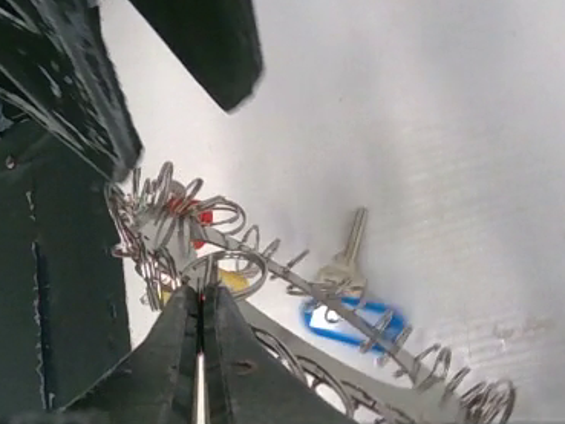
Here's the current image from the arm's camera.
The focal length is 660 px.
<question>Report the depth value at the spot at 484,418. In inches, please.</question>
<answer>11.7 in.</answer>
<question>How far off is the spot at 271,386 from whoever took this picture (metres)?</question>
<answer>0.089 m.</answer>
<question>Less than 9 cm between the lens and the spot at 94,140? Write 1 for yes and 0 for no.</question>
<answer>0</answer>
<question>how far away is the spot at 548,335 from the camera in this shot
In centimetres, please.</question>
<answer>29.7 cm.</answer>
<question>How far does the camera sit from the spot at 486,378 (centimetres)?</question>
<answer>30.0 cm.</answer>
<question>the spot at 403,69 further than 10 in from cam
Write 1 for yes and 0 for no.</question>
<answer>1</answer>
